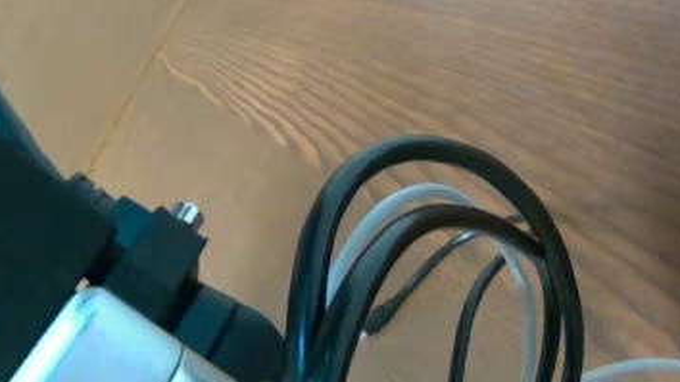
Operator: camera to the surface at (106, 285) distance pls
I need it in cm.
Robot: It's 7.3 centimetres away.
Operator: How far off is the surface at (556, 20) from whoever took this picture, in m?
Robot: Around 0.386 metres.
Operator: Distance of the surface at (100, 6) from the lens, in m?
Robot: Depth: 0.838 metres.
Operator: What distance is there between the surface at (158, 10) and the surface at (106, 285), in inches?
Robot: About 34.7 inches.
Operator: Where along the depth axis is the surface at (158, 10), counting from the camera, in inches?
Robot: Depth: 34.6 inches.
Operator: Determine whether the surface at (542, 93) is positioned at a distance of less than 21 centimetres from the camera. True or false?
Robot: false
